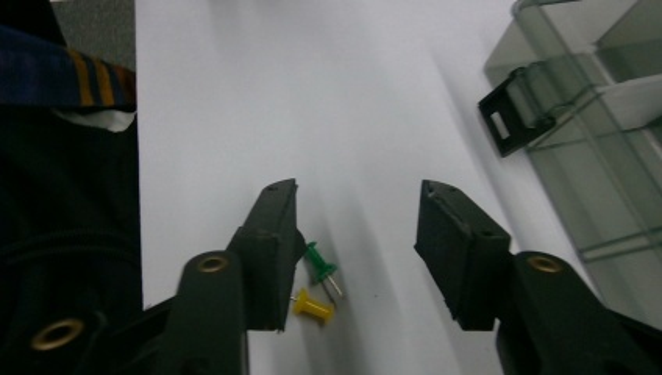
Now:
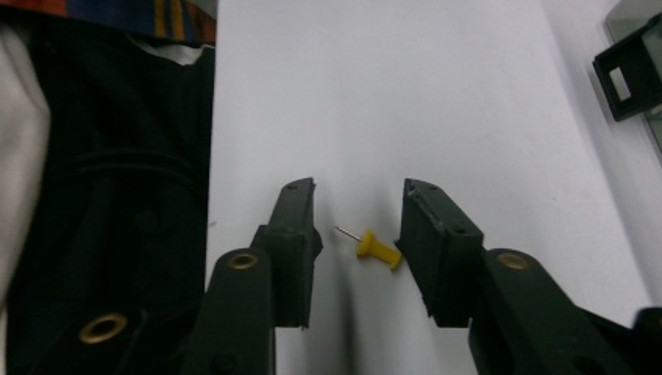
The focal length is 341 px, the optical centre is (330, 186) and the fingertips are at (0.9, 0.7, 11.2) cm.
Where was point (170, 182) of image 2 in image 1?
[110, 259]
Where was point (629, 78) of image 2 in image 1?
[506, 121]
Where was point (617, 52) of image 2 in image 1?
[494, 99]
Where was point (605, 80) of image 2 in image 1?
[488, 121]
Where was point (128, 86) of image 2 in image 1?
[56, 165]
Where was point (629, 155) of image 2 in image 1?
[517, 184]
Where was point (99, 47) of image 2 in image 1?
[19, 129]
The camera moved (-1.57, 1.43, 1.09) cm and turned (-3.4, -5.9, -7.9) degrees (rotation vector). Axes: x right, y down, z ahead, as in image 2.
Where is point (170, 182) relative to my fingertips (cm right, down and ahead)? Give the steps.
Match in image 1: (110, 259)
Lens distortion: small
With the camera's turn undone = (110, 259) rotated by (3.4, 5.9, 7.9) degrees = (152, 208)
Parallax in y = 208 − 182 = 26 px
Pixels from centre = 208 − 186 = 22 px
Depth = (focal length × move down − pixels from centre × move ahead) ÷ parallax = (341 × 1.43 − 22 × 1.09) ÷ 26 = (487.63 − 23.98) ÷ 26 = 463.65 ÷ 26 = 17.8 cm
Right of the camera = (x − centre x) × depth ÷ focal length = (170 − 330) × 17.8 ÷ 341 = -8.4 cm
Down from the camera = (y − centre y) × depth ÷ focal length = (182 − 186) × 17.8 ÷ 341 = -0.2 cm
From the fingertips = (right, down, depth) − fingertips = (-8.4, -0.2, 17.8) − (0.9, 0.7, 11.2) = (-9.3, -0.9, 6.6) cm
Would the fingertips close on that exact spot? no
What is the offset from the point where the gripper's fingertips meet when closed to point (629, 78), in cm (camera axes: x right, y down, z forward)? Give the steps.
Match in image 1: (506, 121)
Lens distortion: small
With the camera's turn undone = (506, 121) rotated by (3.4, 5.9, 7.9) degrees = (565, 124)
Parallax in x = 565 − 629 = -64 px
Pixels from centre = 565 − 330 = 235 px
Depth = (focal length × move right − pixels from centre × move ahead) ÷ parallax = (341 × (-1.57) − 235 × 1.09) ÷ (-64) = (-535.37 − 256.15) ÷ (-64) = -791.52 ÷ (-64) = 12.4 cm
Right of the camera = (x − centre x) × depth ÷ focal length = (629 − 330) × 12.4 ÷ 341 = 10.9 cm
Down from the camera = (y − centre y) × depth ÷ focal length = (78 − 186) × 12.4 ÷ 341 = -3.9 cm
From the fingertips = (right, down, depth) − fingertips = (10.9, -3.9, 12.4) − (0.9, 0.7, 11.2) = (10.0, -4.6, 1.2) cm
Would the fingertips close on that exact spot? no
